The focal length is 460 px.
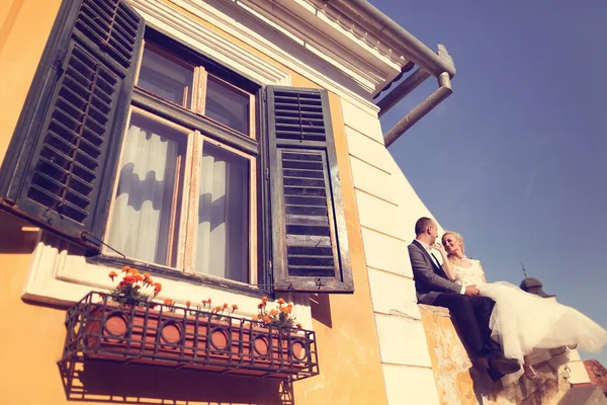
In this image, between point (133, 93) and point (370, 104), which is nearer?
point (133, 93)

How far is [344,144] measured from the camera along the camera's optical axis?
4008 millimetres

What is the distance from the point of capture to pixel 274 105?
366 cm

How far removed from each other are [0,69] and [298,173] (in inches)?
73.1

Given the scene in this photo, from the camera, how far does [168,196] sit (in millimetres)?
2916

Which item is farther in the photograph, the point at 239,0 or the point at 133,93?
the point at 239,0

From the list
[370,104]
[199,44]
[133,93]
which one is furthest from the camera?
[370,104]

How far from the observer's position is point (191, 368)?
2.10 metres

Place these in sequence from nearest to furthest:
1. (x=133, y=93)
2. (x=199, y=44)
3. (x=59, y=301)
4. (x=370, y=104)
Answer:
(x=59, y=301), (x=133, y=93), (x=199, y=44), (x=370, y=104)

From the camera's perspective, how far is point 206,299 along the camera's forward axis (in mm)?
2434

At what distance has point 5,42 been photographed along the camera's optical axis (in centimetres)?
231

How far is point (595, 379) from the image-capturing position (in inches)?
523

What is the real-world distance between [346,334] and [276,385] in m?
0.67

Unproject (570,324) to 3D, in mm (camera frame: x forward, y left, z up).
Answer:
(3686, -2119, -969)

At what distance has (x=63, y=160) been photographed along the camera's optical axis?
212 centimetres

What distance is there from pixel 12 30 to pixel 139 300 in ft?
5.11

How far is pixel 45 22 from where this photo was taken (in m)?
2.53

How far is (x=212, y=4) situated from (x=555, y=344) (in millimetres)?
3837

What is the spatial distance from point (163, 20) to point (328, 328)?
246 centimetres

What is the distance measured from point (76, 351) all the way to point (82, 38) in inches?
67.3

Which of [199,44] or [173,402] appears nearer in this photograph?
[173,402]

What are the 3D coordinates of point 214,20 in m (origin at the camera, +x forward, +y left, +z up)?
(3.72, 0.71, 1.46)

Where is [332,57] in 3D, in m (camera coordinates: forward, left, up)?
(4.54, -0.28, 1.42)
